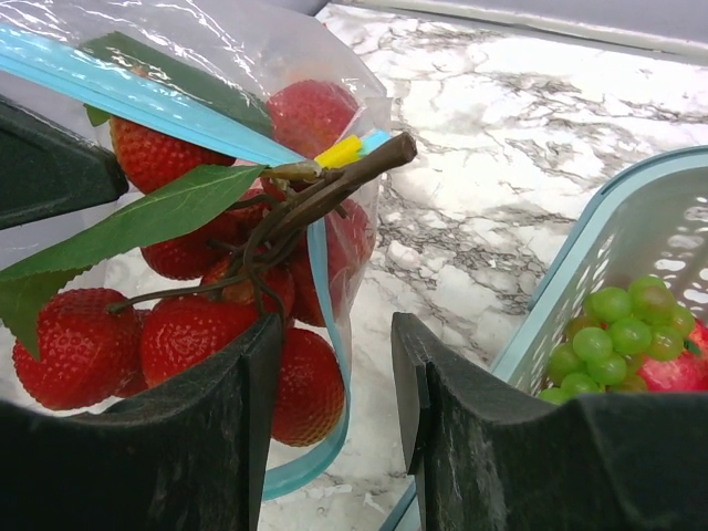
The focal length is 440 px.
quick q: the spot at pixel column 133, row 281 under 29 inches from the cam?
Yes.

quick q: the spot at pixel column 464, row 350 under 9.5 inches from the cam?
No.

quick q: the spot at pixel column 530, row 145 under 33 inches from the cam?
Yes.

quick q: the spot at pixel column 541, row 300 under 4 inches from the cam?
No.

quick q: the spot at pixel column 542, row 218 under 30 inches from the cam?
Yes.

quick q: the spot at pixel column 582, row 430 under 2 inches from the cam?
Yes.

